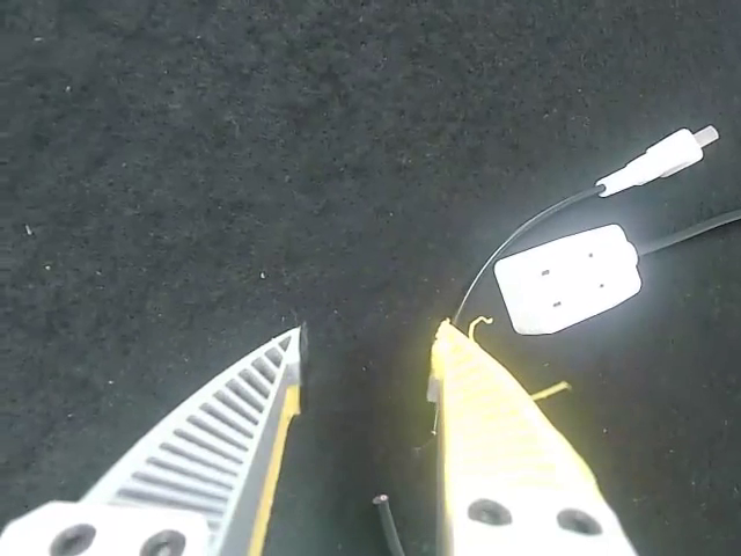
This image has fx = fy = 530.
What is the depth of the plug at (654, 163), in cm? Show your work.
Real size ≈ 5.1 cm
Opposite edges: (602, 191), (717, 131)
Size in pixels = √((717 - 602)² + (191 - 131)²) = 130 px
Depth = focal length · real size / size in pixels = 530 · 5.1 / 130 = 20.8 cm
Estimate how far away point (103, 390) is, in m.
0.159
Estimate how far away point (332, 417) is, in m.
0.175
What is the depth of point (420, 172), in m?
0.195
